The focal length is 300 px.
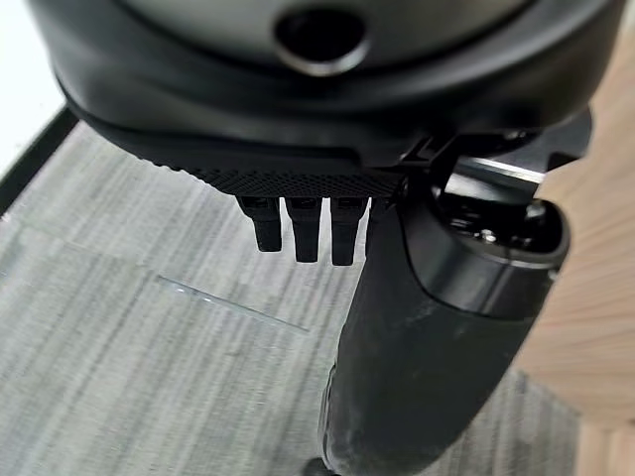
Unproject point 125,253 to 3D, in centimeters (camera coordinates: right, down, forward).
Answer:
(-36.8, 0.7, 53.8)

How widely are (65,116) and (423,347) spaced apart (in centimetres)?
81.8

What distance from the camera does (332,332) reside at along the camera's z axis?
54.4 centimetres

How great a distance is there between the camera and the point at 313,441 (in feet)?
1.61

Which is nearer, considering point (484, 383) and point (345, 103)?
point (345, 103)

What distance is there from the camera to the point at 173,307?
1.714 feet

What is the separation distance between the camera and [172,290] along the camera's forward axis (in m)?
0.53

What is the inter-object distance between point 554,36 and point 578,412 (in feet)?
2.54

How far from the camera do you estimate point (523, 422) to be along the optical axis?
0.55m

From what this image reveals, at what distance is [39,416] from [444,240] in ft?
2.18

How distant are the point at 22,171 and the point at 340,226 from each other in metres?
0.71

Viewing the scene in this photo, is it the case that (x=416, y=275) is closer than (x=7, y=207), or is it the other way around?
(x=416, y=275)

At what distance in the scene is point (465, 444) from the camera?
0.51m

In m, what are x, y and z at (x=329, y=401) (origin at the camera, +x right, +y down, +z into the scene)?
(-0.001, 0.059, 0.117)

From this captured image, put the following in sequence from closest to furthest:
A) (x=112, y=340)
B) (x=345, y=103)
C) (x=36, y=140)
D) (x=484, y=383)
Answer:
1. (x=345, y=103)
2. (x=484, y=383)
3. (x=112, y=340)
4. (x=36, y=140)

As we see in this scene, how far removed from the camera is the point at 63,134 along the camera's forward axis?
588 millimetres

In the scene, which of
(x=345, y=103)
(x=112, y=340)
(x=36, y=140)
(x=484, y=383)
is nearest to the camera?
(x=345, y=103)

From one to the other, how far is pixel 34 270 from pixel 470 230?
0.70 m

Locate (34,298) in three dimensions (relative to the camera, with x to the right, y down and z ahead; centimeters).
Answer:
(-49.6, 8.3, 49.8)

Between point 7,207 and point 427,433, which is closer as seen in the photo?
point 427,433

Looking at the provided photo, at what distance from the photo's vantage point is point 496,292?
2.41 inches

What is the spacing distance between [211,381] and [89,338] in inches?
8.29

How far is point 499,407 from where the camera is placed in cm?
54.7
